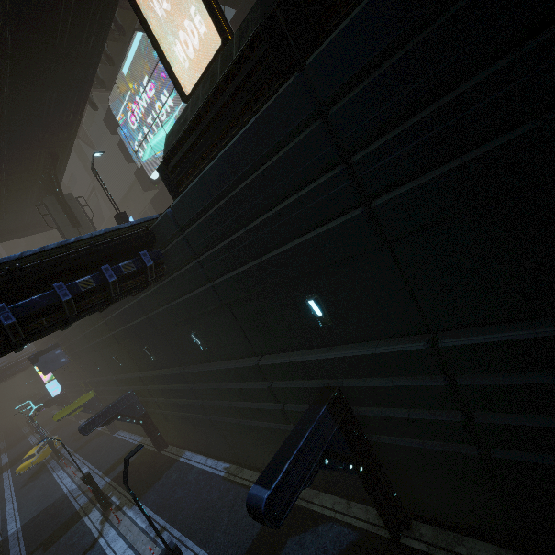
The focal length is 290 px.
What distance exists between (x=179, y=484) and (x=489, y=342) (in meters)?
17.7

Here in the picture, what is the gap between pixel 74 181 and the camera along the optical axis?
48060mm

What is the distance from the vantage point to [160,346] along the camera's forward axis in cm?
1524

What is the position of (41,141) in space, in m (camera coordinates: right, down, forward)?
(-16.58, -9.55, 20.95)

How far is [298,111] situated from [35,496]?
117ft

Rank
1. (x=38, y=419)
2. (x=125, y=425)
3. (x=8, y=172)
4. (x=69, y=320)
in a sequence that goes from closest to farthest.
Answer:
(x=69, y=320) < (x=8, y=172) < (x=125, y=425) < (x=38, y=419)

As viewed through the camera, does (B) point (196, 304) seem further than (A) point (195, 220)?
Yes

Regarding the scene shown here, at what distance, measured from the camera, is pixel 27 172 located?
916 inches

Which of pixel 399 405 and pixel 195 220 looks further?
pixel 195 220

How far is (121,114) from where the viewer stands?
1018 inches

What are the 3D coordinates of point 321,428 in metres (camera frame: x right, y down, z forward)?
(1.12, 3.81, 7.34)

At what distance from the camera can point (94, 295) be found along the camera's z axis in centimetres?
930

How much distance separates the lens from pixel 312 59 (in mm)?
5244

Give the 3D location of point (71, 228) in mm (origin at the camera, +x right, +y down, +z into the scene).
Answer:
(-17165, -4037, 24696)

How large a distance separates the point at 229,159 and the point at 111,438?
32.1m

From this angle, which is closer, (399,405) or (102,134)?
(399,405)

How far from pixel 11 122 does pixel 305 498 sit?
84.9 feet

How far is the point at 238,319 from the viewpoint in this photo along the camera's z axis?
33.4ft

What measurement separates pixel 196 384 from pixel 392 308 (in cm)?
1118

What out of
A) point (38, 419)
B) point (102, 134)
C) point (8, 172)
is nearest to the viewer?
point (8, 172)

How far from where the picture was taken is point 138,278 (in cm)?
1033

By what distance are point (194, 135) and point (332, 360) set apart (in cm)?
736

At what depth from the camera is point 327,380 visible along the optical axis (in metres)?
8.70
